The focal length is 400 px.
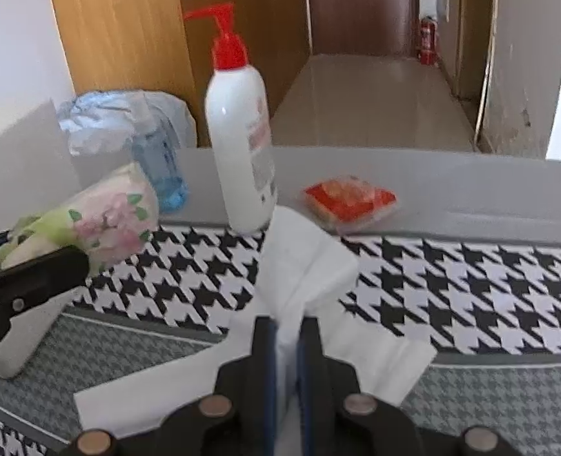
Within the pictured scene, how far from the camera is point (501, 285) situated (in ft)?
0.90

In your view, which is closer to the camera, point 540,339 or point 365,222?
point 540,339

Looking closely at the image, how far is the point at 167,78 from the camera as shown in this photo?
1.35m

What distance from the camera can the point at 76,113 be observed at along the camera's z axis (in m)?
1.36

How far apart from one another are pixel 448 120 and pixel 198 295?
2.29 meters

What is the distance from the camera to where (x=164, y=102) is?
131.4 centimetres

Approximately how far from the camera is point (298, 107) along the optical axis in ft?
8.15

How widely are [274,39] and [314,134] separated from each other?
728mm

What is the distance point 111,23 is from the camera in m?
1.24

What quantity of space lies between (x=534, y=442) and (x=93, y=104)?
1.61m

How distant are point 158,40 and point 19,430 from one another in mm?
1351

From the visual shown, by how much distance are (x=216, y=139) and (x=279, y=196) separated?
0.363 ft

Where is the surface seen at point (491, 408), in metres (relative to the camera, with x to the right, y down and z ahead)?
(0.129, 0.111, 0.199)

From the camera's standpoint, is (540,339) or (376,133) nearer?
(540,339)

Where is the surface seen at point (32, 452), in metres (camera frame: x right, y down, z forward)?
(-0.168, 0.152, 0.196)

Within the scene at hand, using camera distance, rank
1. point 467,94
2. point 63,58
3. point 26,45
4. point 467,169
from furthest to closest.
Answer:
point 467,94, point 63,58, point 26,45, point 467,169

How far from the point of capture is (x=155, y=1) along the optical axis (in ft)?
3.81

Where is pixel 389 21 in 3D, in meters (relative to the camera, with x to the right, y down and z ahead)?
(0.987, -1.880, 3.159)

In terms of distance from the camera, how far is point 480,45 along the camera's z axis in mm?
2141

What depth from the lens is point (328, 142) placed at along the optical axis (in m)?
2.06

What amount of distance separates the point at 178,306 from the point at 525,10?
1.58 meters

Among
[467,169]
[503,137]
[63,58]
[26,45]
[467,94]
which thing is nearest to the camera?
[467,169]
